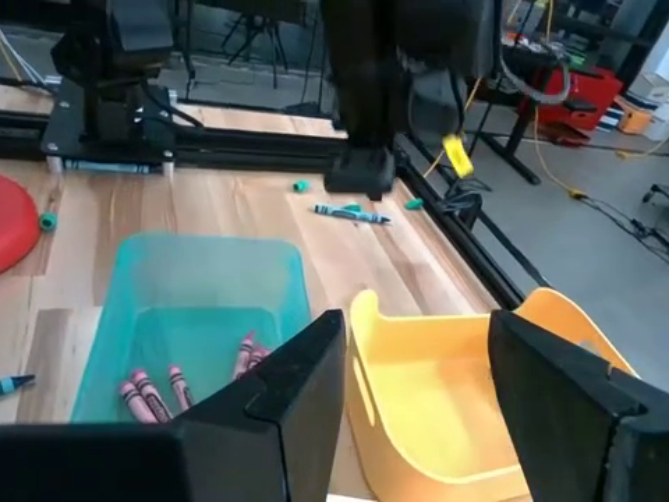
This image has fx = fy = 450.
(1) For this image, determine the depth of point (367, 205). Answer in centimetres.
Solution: 57.1 cm
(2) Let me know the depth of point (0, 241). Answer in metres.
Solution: 0.371 m
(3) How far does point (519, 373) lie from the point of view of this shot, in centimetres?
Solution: 8.4 cm
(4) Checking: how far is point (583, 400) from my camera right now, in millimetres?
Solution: 62 mm
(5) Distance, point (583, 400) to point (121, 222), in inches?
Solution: 18.0 in
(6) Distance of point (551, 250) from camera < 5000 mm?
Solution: yes
